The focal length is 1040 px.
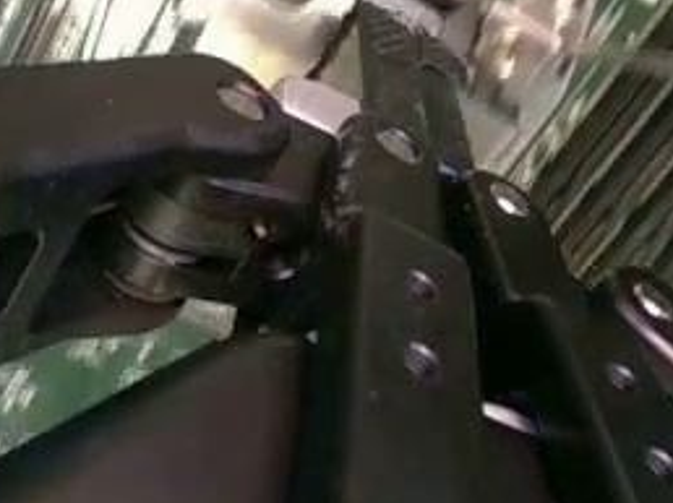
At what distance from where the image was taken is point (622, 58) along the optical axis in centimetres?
17.6

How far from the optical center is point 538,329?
10.2 centimetres

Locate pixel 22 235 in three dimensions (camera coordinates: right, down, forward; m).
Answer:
(-0.028, -0.001, 0.093)

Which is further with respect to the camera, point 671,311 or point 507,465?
point 671,311

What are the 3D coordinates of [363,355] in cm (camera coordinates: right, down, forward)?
(0.2, 0.8, 8.0)

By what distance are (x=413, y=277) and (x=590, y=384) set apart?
18mm

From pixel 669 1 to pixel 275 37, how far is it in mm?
67

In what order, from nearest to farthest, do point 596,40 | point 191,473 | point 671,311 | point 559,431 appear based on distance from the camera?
point 191,473 < point 559,431 < point 671,311 < point 596,40

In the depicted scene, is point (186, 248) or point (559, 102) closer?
point (186, 248)

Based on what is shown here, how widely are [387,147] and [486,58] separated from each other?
0.186ft

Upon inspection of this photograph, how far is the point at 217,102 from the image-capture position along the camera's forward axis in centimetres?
10.8

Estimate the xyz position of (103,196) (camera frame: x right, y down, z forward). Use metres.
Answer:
(-0.022, -0.005, 0.097)

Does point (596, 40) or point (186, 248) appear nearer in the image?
point (186, 248)

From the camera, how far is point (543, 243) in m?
0.123

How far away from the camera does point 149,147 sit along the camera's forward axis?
9.7 cm

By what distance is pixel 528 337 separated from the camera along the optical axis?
4.05 inches

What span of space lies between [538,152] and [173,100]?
0.097 meters

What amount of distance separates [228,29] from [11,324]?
77 mm

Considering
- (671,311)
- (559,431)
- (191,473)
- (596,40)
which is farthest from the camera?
(596,40)

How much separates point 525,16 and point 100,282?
3.63 inches

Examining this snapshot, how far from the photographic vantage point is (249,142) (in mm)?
107

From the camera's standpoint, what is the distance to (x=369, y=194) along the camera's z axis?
108 mm

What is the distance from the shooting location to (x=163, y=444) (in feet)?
0.238
